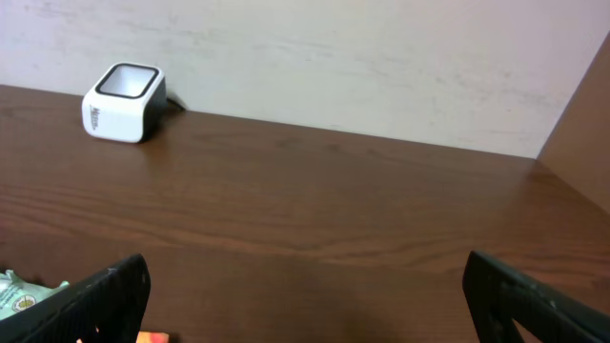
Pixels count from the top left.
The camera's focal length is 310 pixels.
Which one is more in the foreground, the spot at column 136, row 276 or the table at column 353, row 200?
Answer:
The spot at column 136, row 276.
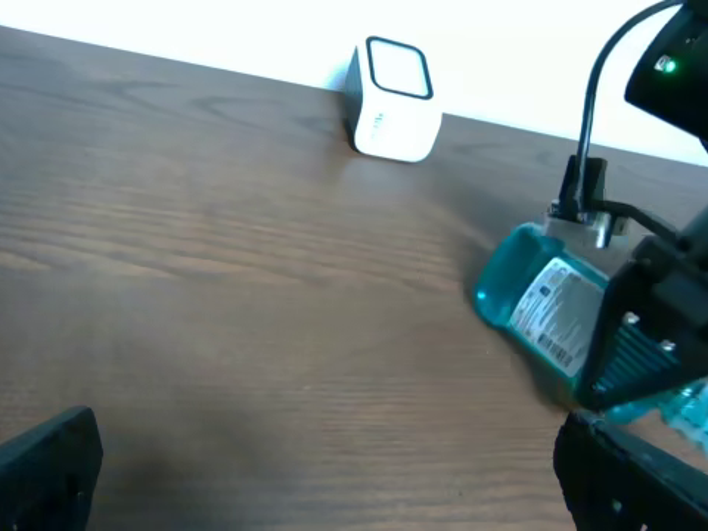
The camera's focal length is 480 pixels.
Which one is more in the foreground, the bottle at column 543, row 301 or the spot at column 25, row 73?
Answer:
The bottle at column 543, row 301.
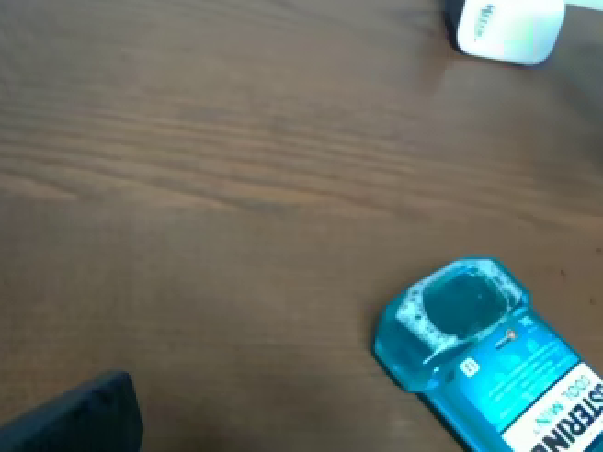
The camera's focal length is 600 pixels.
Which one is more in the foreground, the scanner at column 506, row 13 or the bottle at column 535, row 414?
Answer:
The bottle.
